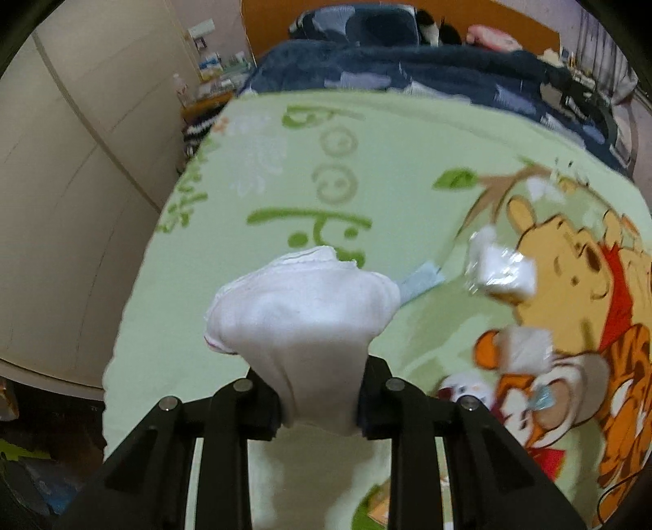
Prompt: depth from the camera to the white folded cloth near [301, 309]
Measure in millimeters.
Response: It's roughly 79 millimeters from the lens.

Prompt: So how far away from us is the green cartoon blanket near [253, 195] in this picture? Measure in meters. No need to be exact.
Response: I'd estimate 0.40 meters.

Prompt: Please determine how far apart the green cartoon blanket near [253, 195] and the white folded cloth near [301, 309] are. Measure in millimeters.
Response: They're about 363 millimeters apart.

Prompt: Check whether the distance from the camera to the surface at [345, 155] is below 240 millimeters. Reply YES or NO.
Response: NO

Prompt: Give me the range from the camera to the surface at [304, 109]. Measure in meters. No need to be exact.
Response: About 0.51 meters from the camera.

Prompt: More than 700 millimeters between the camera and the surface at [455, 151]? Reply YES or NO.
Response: NO

